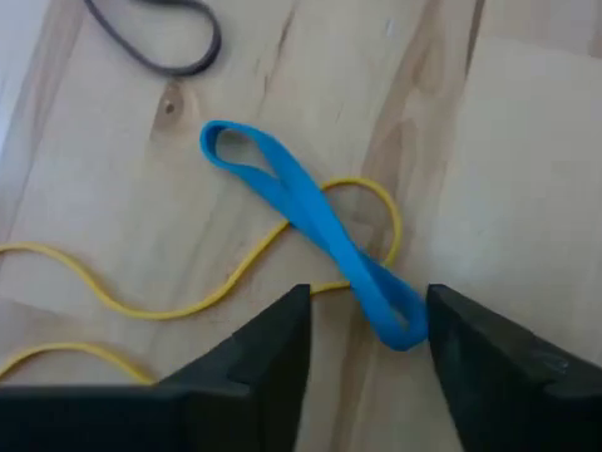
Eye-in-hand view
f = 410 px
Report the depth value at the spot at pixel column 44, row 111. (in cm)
13 cm
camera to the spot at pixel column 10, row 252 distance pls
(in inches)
5 in
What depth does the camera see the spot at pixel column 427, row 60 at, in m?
0.12 m
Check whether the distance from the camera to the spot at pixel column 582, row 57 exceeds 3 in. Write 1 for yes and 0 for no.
1
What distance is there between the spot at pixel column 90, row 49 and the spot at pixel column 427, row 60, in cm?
10 cm
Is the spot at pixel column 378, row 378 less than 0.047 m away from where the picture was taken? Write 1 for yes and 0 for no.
0
